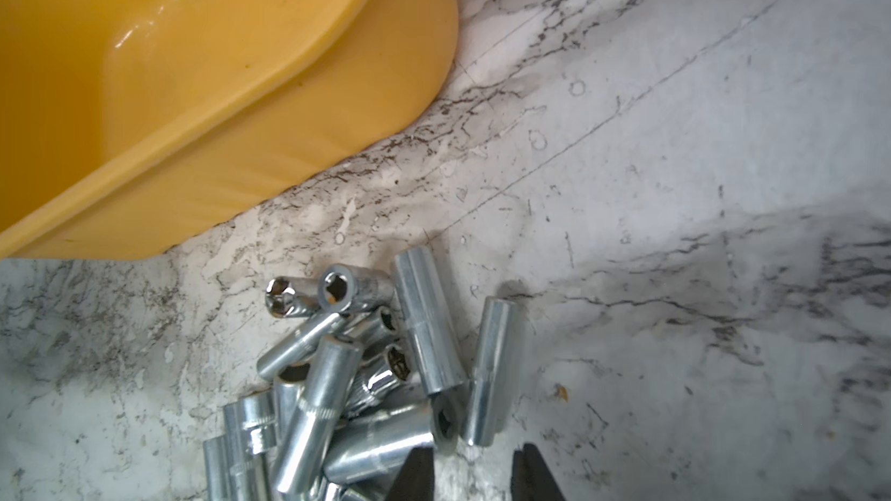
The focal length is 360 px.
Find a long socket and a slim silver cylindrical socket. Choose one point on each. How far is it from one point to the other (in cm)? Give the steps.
Long socket: at (369, 449), depth ≈ 12.6 cm
Slim silver cylindrical socket: at (419, 288), depth ≈ 13.2 cm
Difference across the image ≈ 5.4 cm
Depth difference = 13.2 - 12.6 = 0.6 cm
Straight-line distance = sqrt(difference across the image^2 + depth difference^2) = sqrt(5.4^2 + 0.6^2) = 5.4 cm
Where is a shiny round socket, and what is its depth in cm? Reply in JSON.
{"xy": [351, 288], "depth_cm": 12.6}
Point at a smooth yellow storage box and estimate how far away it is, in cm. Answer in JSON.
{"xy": [180, 80], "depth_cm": 20.5}
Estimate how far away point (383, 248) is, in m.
0.152
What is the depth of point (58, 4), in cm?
19.4
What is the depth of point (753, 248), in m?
0.110
